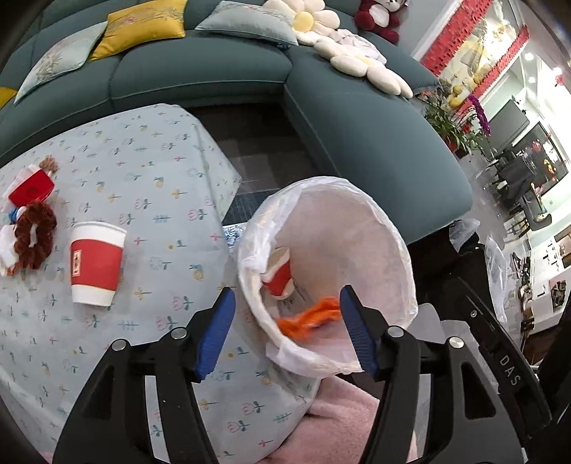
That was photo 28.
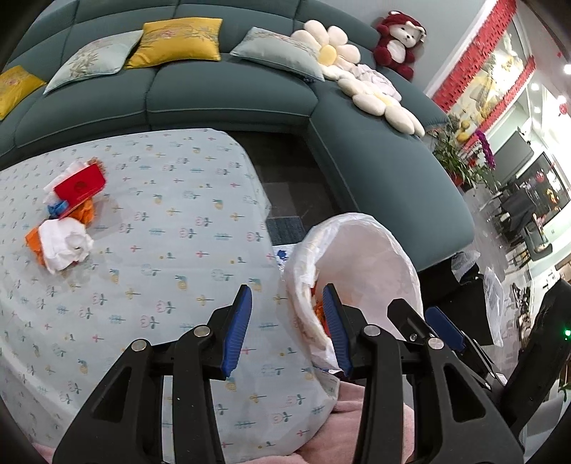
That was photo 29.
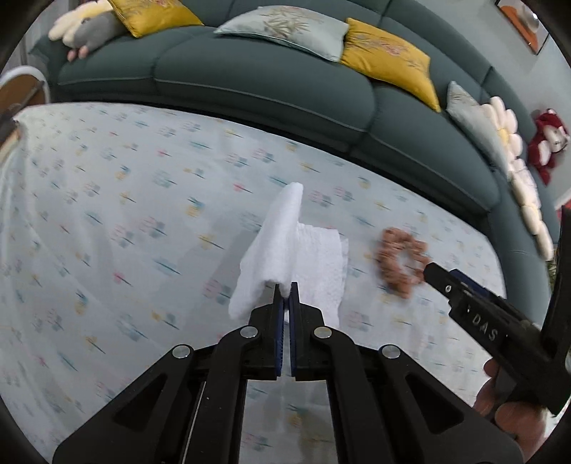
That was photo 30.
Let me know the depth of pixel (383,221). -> 23.7 centimetres.
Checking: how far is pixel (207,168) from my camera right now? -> The depth is 20.7 centimetres.
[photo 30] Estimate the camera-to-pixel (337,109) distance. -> It's about 53.4 centimetres away.
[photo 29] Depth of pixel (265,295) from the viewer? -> It's roughly 28.0 centimetres from the lens.
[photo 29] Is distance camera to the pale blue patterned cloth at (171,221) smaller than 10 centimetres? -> no
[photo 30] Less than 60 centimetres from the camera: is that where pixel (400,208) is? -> yes
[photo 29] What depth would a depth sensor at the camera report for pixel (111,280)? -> 21.3 centimetres or so.
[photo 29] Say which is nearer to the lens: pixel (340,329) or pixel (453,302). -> Pixel (340,329) is in front.
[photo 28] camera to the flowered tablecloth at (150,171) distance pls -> It's roughly 26.0 centimetres from the lens.
